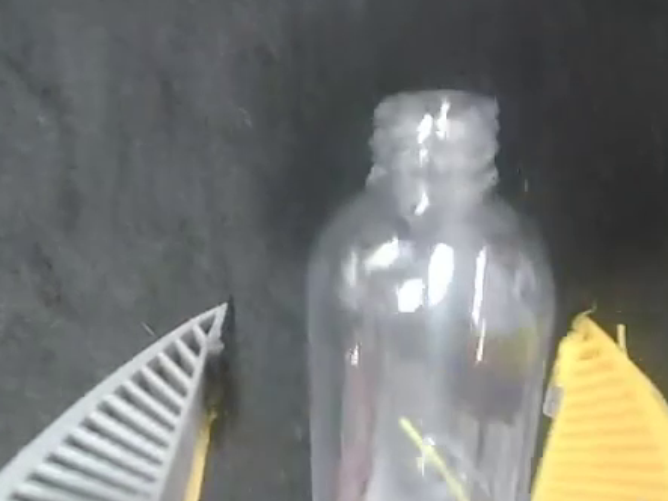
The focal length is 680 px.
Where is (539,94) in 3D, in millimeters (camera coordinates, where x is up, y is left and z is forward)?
(33, -43, 143)

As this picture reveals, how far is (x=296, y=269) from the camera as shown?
0.514 feet

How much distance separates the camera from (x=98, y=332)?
6.42 inches

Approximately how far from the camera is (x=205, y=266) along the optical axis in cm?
15.9

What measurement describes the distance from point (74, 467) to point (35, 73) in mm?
89

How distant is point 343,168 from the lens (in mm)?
149

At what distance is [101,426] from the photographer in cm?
9.9

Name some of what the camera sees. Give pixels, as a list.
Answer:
- clear uncapped bottle [430, 346]

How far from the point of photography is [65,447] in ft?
0.309

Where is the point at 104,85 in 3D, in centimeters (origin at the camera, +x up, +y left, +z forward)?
(3.5, 4.9, 14.4)

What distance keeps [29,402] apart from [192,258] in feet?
0.189

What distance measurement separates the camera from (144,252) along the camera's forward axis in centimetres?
15.7

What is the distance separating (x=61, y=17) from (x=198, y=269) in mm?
61

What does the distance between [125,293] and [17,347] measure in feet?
0.105

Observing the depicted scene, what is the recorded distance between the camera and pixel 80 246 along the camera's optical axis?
15.6 cm
